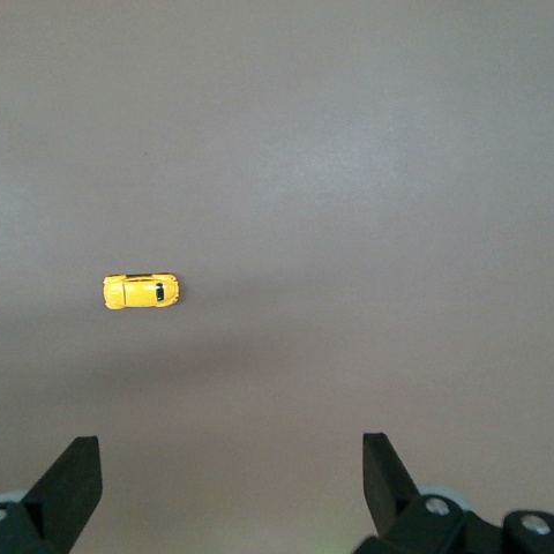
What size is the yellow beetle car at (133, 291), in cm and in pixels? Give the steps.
Actual span ≈ 10.4 cm
Opposite edges: (103, 292), (179, 290)
Span in pixels = √((179 − 103)² + (292 − 290)²) = 76 px
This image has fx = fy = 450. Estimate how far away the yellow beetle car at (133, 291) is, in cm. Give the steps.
Distance from the camera = focal length × actual span / span in pixels = 450 × 10.4 / 76 = 61.6 cm
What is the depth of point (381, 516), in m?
0.133
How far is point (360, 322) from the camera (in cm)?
63.7
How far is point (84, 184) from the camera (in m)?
0.620
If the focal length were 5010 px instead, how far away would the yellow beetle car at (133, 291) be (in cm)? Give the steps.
Distance from the camera = focal length × actual span / span in pixels = 5010 × 10.4 / 76 = 685.6 cm
